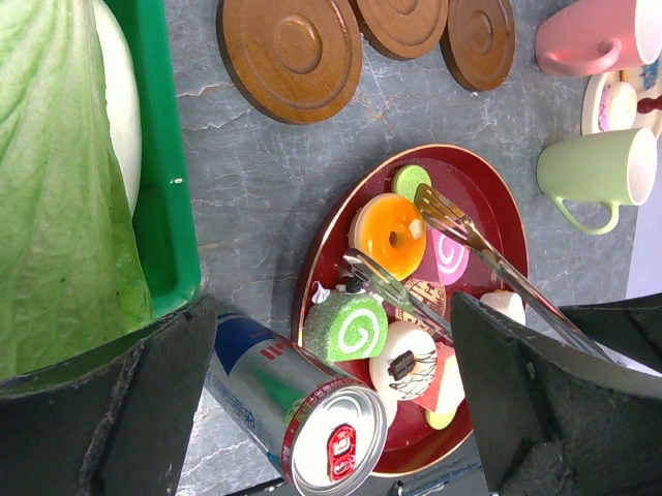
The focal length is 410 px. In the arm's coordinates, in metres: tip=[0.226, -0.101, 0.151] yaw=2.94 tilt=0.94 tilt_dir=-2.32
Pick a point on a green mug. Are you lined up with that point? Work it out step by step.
Green mug: pixel (607, 169)
Going straight down, the gripper lands at: (204, 261)
Gap right in the image ≈ 0.397 m
Gap up in the image ≈ 0.075 m
Image right, in the arm's axes = (cos(yaw), sin(yaw)) = (cos(2.94), sin(2.94)) = (-0.980, 0.200)
Image up, in the arm's axes = (-sin(yaw), cos(yaw)) = (-0.200, -0.980)
Move = gap right * image right + gap up * image up = 0.397 * (-0.980, 0.200) + 0.075 * (-0.200, -0.980) = (-0.404, 0.006) m
Goal = tip + move = (0.226, -0.101) + (-0.404, 0.006) = (-0.178, -0.095) m
Distance to move = sqrt((-0.404)^2 + 0.006^2) = 0.404 m
Lined up (within 0.02 m)? 0.404 >= 0.02, so no
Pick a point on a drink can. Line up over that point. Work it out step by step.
Drink can: pixel (316, 421)
Going straight down, the gripper lands at: (204, 261)
Gap right in the image ≈ 0.000 m
Gap up in the image ≈ -0.051 m
Image right, in the arm's axes = (cos(yaw), sin(yaw)) = (cos(2.94), sin(2.94)) = (-0.980, 0.200)
Image up, in the arm's axes = (-sin(yaw), cos(yaw)) = (-0.200, -0.980)
Move = gap right * image right + gap up * image up = 0.000 * (-0.980, 0.200) + (-0.051) * (-0.200, -0.980) = (0.010, 0.050) m
Goal = tip + move = (0.226, -0.101) + (0.010, 0.050) = (0.236, -0.051) m
Distance to move = sqrt(0.010^2 + 0.050^2) = 0.051 m
Lined up before the move (within 0.02 m)? 0.051 >= 0.02, so no
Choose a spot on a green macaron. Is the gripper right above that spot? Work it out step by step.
Green macaron: pixel (410, 176)
Going straight down, the gripper lands at: (204, 261)
Gap right in the image ≈ 0.174 m
Gap up in the image ≈ 0.062 m
Image right, in the arm's axes = (cos(yaw), sin(yaw)) = (cos(2.94), sin(2.94)) = (-0.980, 0.200)
Image up, in the arm's axes = (-sin(yaw), cos(yaw)) = (-0.200, -0.980)
Move = gap right * image right + gap up * image up = 0.174 * (-0.980, 0.200) + 0.062 * (-0.200, -0.980) = (-0.183, -0.026) m
Goal = tip + move = (0.226, -0.101) + (-0.183, -0.026) = (0.043, -0.127) m
Distance to move = sqrt((-0.183)^2 + (-0.026)^2) = 0.185 m
Lined up (within 0.02 m)? 0.185 >= 0.02, so no
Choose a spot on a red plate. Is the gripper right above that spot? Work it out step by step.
Red plate: pixel (462, 176)
Going straight down, the gripper lands at: (204, 261)
Gap right in the image ≈ 0.258 m
Gap up in the image ≈ 0.067 m
Image right, in the arm's axes = (cos(yaw), sin(yaw)) = (cos(2.94), sin(2.94)) = (-0.980, 0.200)
Image up, in the arm's axes = (-sin(yaw), cos(yaw)) = (-0.200, -0.980)
Move = gap right * image right + gap up * image up = 0.258 * (-0.980, 0.200) + 0.067 * (-0.200, -0.980) = (-0.266, -0.014) m
Goal = tip + move = (0.226, -0.101) + (-0.266, -0.014) = (-0.040, -0.115) m
Distance to move = sqrt((-0.266)^2 + (-0.014)^2) = 0.266 m
Lined up (within 0.02 m)? 0.266 >= 0.02, so no
